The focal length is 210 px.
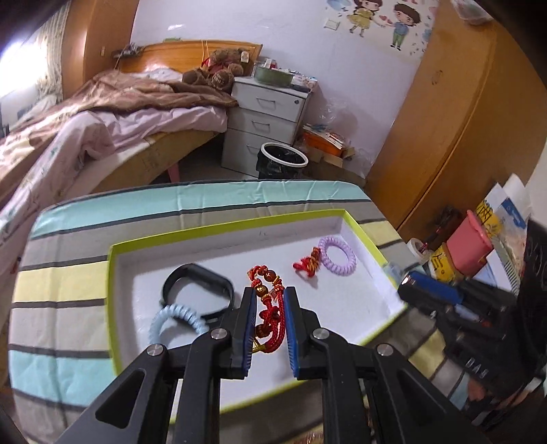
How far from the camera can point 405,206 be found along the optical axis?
0.805 meters

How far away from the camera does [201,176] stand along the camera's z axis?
3.759ft

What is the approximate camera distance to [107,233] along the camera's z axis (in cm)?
19.0

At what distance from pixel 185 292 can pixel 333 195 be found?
0.908ft

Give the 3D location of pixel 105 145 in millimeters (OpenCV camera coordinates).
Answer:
(-511, -289, 445)

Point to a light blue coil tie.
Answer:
(170, 323)

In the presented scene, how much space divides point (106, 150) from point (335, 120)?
1.385m

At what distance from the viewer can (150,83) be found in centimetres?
78.7

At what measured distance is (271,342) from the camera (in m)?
0.112

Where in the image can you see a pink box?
[468, 249]

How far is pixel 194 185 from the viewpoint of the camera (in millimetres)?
270

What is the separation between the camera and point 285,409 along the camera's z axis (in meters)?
0.127

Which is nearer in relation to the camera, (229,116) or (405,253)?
(405,253)

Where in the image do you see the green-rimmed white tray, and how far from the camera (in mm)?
(218, 229), 201 mm

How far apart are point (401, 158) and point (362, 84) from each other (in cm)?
62.8

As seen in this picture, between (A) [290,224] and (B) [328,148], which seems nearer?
(A) [290,224]

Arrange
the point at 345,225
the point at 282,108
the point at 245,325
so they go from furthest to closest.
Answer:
the point at 282,108 → the point at 345,225 → the point at 245,325

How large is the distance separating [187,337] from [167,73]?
5.500 feet

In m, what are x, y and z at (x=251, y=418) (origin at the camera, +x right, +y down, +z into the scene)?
(-0.016, 0.138, 0.117)

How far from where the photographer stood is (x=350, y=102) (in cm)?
115.2

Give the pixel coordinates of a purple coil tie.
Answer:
(337,257)

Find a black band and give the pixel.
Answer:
(196,293)
